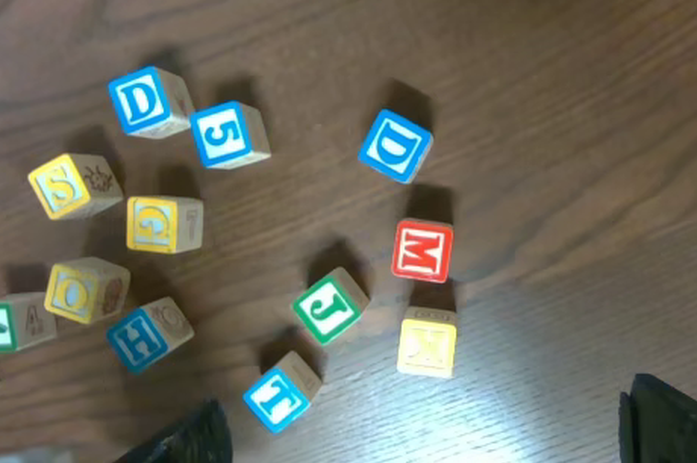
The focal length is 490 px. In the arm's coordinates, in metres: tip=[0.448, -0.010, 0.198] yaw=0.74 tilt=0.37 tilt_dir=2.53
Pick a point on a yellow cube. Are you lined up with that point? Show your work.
Yellow cube: pixel (429, 333)
Where the gripper would land: (444, 283)
Offset right in the picture ≈ -0.007 m
Offset up in the picture ≈ -0.025 m
Picture right, in the arm's axes = (cos(yaw), sin(yaw)) = (cos(0.74), sin(0.74)) = (0.738, 0.674)
Picture up, in the arm's axes = (-sin(yaw), cos(yaw)) = (-0.674, 0.738)
Move = offset right * picture right + offset up * picture up = -0.007 * (0.738, 0.674) + (-0.025) * (-0.674, 0.738) = (0.012, -0.023) m
New position = tip + move = (0.448, -0.010) + (0.012, -0.023) = (0.460, -0.033) m
Distance to move = sqrt(0.012^2 + (-0.023)^2) = 0.026 m
Lined up (within 0.02 m)? 0.026 >= 0.02, so no
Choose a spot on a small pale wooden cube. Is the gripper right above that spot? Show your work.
Small pale wooden cube: pixel (90, 280)
Where the gripper would land: (444, 283)
Offset right in the picture ≈ -0.206 m
Offset up in the picture ≈ 0.001 m
Picture right, in the arm's axes = (cos(yaw), sin(yaw)) = (cos(0.74), sin(0.74)) = (0.738, 0.674)
Picture up, in the arm's axes = (-sin(yaw), cos(yaw)) = (-0.674, 0.738)
Move = offset right * picture right + offset up * picture up = -0.206 * (0.738, 0.674) + 0.001 * (-0.674, 0.738) = (-0.153, -0.138) m
New position = tip + move = (0.448, -0.010) + (-0.153, -0.138) = (0.295, -0.148) m
Distance to move = sqrt((-0.153)^2 + (-0.138)^2) = 0.206 m
Lined up (within 0.02 m)? 0.206 >= 0.02, so no
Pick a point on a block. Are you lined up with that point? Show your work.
Block: pixel (278, 400)
Where the gripper would land: (444, 283)
Offset right in the picture ≈ -0.095 m
Offset up in the picture ≈ -0.067 m
Picture right, in the arm's axes = (cos(yaw), sin(yaw)) = (cos(0.74), sin(0.74)) = (0.738, 0.674)
Picture up, in the arm's axes = (-sin(yaw), cos(yaw)) = (-0.674, 0.738)
Move = offset right * picture right + offset up * picture up = -0.095 * (0.738, 0.674) + (-0.067) * (-0.674, 0.738) = (-0.025, -0.113) m
New position = tip + move = (0.448, -0.010) + (-0.025, -0.113) = (0.423, -0.123) m
Distance to move = sqrt((-0.025)^2 + (-0.113)^2) = 0.116 m
Lined up (within 0.02 m)? 0.116 >= 0.02, so no
